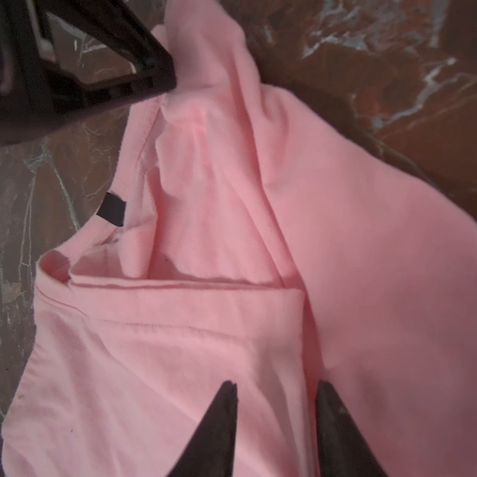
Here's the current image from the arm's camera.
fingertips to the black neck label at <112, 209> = 14.5 centimeters
